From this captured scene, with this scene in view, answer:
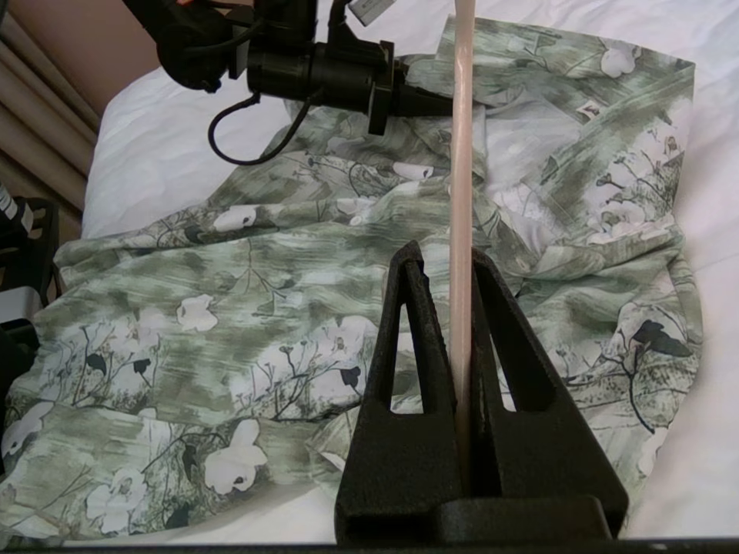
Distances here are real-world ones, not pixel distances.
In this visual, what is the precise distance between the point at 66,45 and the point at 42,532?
160.7 centimetres

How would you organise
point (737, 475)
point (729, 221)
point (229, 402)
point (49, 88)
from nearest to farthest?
point (737, 475) < point (729, 221) < point (229, 402) < point (49, 88)

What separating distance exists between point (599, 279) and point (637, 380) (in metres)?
0.071

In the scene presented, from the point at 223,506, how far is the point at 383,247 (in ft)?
0.741

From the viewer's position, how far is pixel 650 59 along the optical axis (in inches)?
14.90

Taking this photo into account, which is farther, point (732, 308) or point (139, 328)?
point (139, 328)

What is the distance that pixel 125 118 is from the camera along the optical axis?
0.863 metres

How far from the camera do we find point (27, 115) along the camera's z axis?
148.6cm

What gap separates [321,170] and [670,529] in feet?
1.313

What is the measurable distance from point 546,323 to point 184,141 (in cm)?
61.9

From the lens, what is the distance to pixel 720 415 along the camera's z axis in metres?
0.241

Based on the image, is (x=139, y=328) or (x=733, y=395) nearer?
(x=733, y=395)

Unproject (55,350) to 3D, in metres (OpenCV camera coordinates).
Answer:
(-0.293, 0.069, 0.478)

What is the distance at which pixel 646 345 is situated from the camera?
0.842ft

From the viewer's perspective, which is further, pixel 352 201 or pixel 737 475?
pixel 352 201

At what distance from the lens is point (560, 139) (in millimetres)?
407

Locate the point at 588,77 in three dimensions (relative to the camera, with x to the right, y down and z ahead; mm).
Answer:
(189, -173, 411)

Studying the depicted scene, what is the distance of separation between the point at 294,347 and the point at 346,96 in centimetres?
22.4

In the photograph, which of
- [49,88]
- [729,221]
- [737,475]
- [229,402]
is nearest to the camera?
[737,475]

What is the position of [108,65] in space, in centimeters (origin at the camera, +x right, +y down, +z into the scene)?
(-81.8, -66.5, 159.4)

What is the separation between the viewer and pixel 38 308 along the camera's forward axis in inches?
22.73

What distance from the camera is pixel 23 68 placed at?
56.96 inches

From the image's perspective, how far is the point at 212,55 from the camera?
0.416 m
